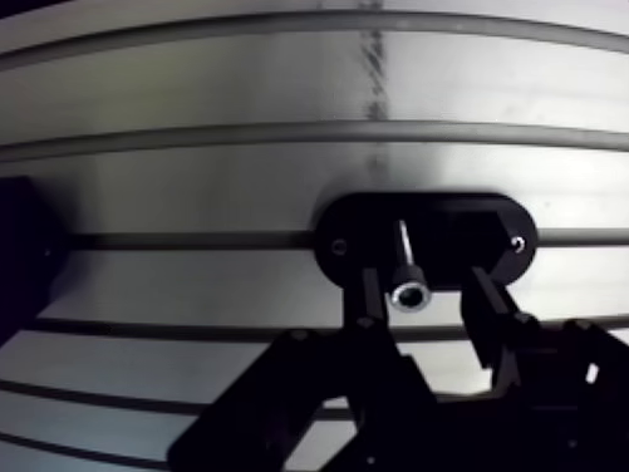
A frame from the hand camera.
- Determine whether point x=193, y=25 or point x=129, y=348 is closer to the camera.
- Point x=193, y=25
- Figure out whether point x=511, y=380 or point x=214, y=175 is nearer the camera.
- Point x=511, y=380
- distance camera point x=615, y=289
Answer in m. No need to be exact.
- 0.22m
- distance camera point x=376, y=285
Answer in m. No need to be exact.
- 0.16m
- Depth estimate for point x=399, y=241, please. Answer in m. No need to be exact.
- 0.20m
